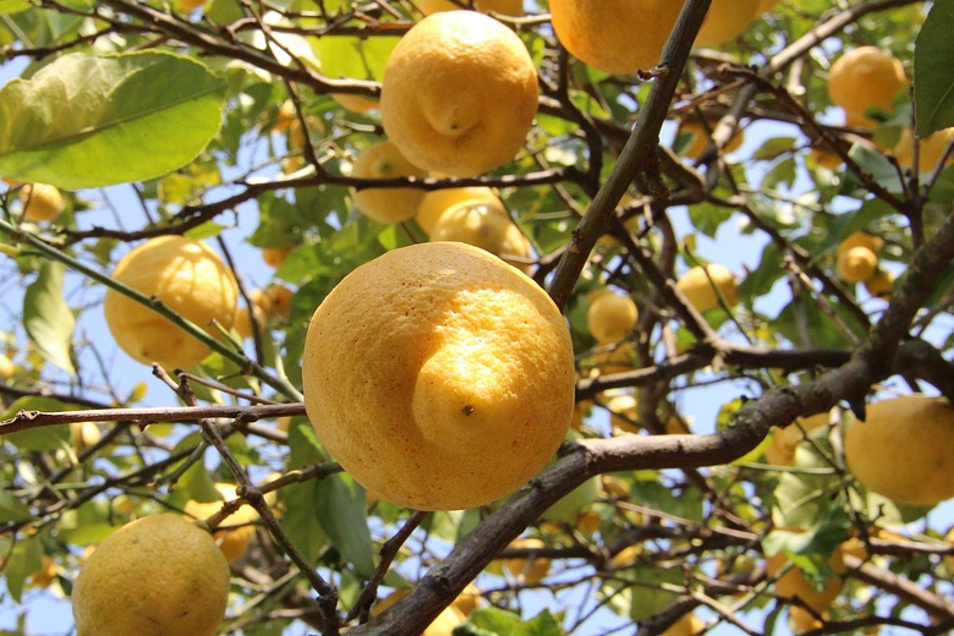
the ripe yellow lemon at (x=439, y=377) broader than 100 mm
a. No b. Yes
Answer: a
